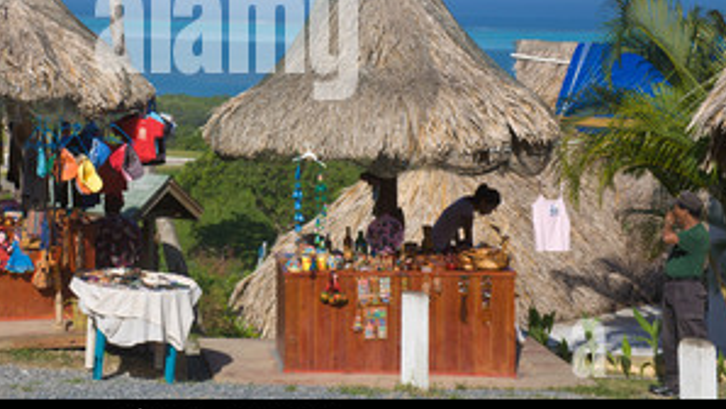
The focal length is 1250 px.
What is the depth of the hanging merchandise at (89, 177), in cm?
1071.9
